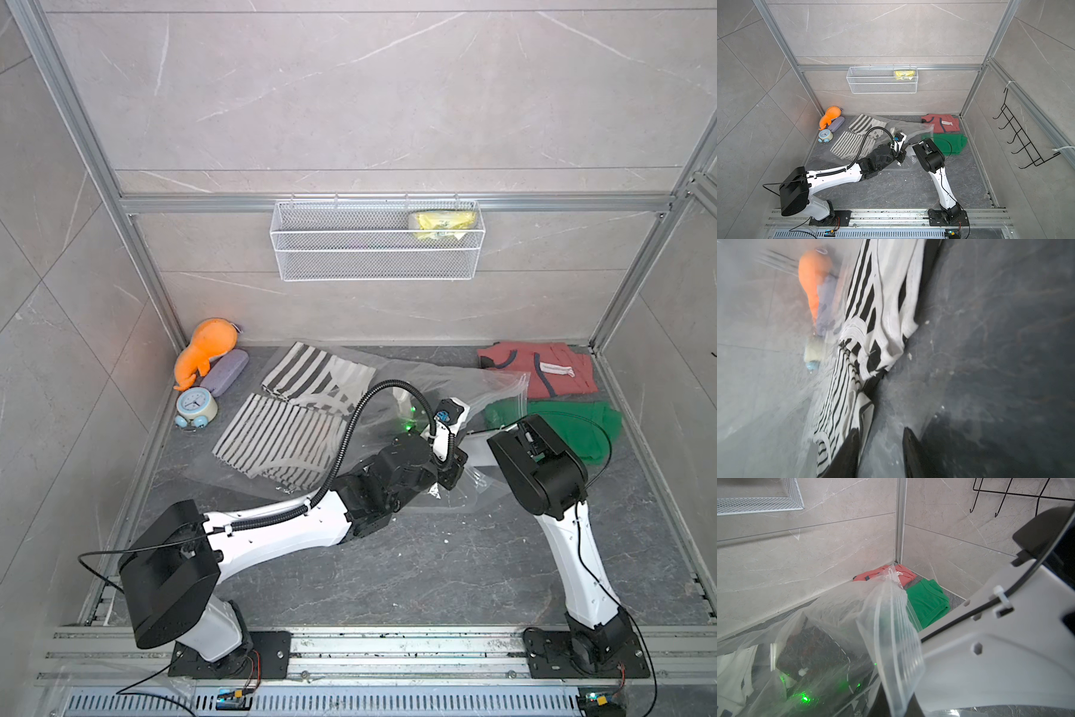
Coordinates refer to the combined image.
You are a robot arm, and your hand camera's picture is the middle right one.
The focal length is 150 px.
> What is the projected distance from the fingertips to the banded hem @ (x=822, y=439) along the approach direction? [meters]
0.102 m
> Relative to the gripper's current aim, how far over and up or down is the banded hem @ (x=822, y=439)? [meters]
Left 0.111 m, then down 0.158 m
